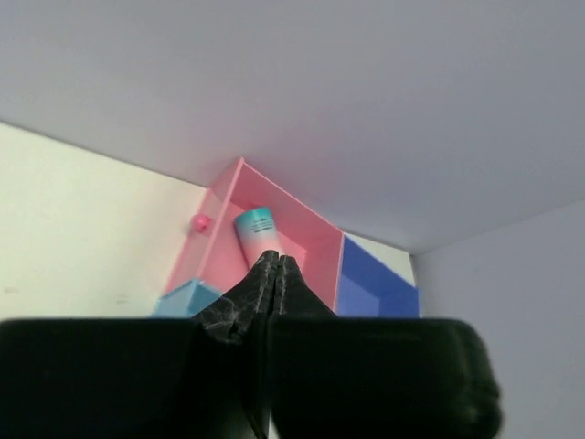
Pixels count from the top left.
- How far off is the spot at [292, 91] from whoever took this picture?
(A) 6.3 inches
(B) 3.2 inches
(C) 12.4 inches
(D) 1.6 inches
- C
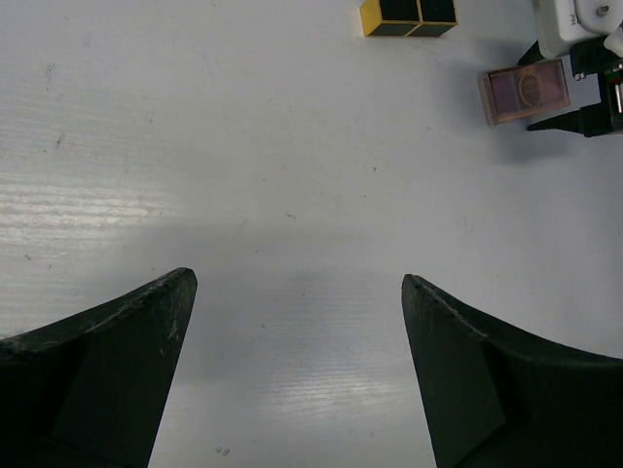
- How far off is the spot at [209, 166] from whoever took this picture?
(A) 9.6 inches
(B) 16.4 inches
- A
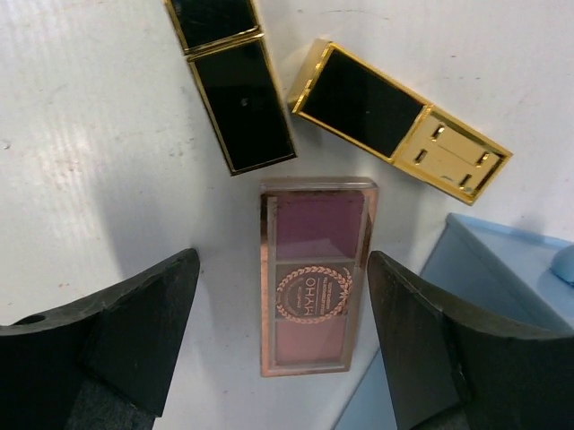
- How far off is the spot at [559, 74] from whoever took this picture?
(A) 3.5 inches
(B) 5.0 inches
- B
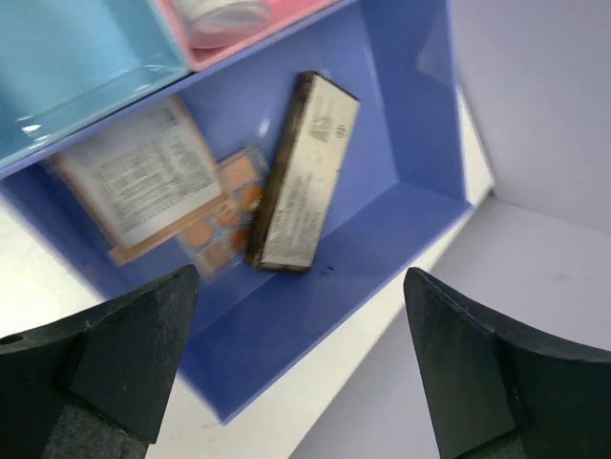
- How far off is the spot at [145, 443] from whoever took this picture?
(A) 4.2 inches
(B) 1.2 inches
(C) 2.3 inches
- A
